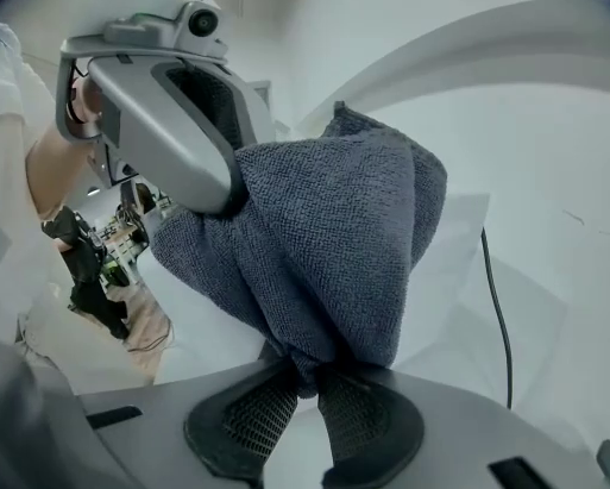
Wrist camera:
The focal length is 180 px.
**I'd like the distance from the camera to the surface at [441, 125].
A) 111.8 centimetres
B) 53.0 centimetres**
B

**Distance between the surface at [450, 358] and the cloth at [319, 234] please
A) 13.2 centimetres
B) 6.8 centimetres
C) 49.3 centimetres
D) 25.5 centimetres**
C

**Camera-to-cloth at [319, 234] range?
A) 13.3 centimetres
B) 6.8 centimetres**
B

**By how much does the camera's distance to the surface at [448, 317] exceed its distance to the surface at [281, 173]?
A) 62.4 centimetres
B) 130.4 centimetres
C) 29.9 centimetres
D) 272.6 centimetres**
C

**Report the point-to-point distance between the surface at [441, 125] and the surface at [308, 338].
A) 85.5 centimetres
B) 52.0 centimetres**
A

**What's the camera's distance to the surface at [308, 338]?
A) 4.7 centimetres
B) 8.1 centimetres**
B

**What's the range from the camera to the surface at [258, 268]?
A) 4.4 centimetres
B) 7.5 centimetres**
B

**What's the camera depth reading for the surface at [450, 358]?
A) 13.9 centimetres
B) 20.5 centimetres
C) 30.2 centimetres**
C

